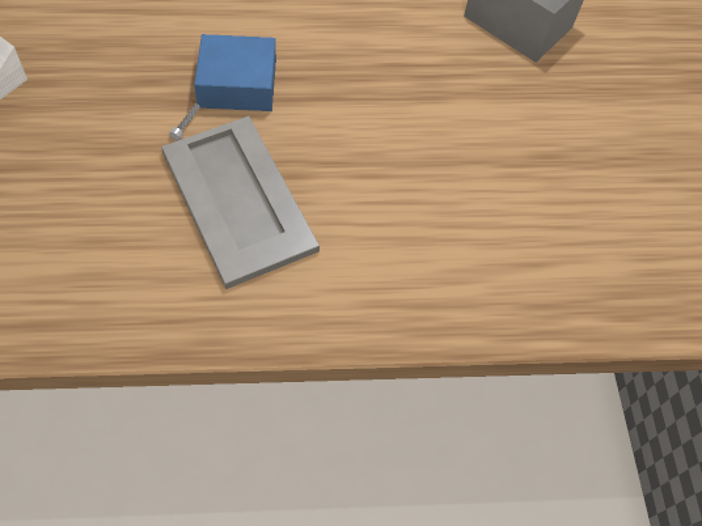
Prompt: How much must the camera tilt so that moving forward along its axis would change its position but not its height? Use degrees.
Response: 62

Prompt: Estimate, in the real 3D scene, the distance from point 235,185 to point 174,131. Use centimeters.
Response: 7.4

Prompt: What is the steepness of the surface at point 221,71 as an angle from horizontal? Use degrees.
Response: 0

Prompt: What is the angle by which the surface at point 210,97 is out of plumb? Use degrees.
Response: 0

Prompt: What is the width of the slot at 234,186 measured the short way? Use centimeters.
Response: 4.1

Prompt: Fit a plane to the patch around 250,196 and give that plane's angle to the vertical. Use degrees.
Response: 90

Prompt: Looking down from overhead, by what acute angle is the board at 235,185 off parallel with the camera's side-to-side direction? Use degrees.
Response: 63

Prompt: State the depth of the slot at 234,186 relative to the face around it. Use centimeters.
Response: 0.8

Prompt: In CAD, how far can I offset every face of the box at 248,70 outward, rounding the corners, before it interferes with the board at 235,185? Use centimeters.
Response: 1.3

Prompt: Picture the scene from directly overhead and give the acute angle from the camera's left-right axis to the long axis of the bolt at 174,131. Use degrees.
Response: 64

